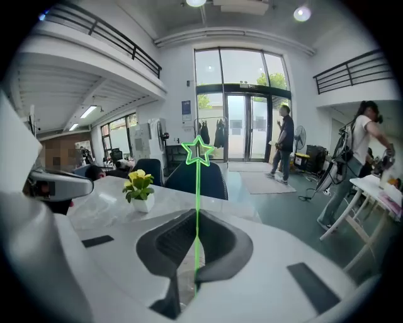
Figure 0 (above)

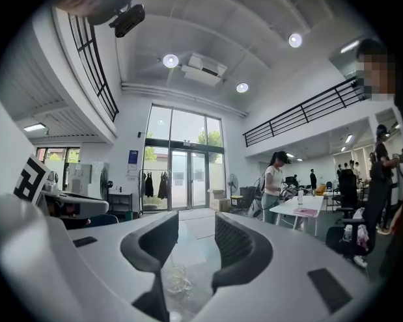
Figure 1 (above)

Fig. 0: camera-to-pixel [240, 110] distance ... 2.75 metres.
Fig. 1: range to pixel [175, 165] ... 3.60 metres.
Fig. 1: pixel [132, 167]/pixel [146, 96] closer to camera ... Pixel [132, 167].
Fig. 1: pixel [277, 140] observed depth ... 3.29 metres.
